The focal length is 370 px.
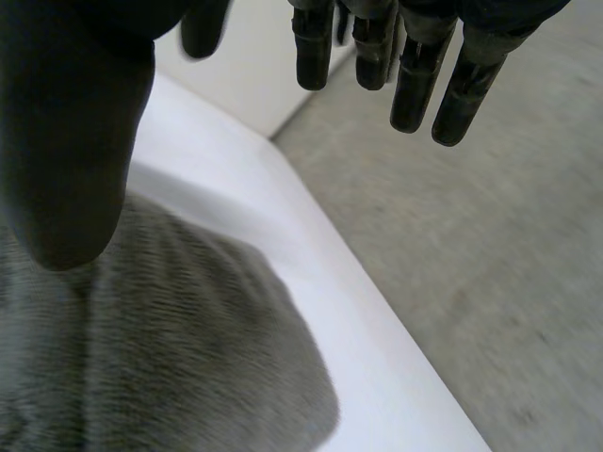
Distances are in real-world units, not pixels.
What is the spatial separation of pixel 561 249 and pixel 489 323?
159 millimetres

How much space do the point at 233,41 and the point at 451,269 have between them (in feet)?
1.990

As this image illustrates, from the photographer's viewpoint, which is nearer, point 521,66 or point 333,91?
point 521,66

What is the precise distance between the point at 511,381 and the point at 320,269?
34.1 cm

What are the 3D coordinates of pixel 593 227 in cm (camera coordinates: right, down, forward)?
(44.3, 0.7, 55.1)

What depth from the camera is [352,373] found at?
430 millimetres

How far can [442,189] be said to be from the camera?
69.6 centimetres

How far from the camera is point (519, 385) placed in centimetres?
56.2

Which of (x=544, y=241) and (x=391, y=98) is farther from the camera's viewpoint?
(x=391, y=98)

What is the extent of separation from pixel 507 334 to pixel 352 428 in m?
0.366

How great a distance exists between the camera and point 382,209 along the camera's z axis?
0.757 metres

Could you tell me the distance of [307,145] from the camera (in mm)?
912

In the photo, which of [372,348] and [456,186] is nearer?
[372,348]

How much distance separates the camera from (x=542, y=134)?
0.618 meters

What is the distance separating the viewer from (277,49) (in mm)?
801

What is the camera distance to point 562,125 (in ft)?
1.981

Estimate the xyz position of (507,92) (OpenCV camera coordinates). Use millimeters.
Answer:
(377, -235, 664)
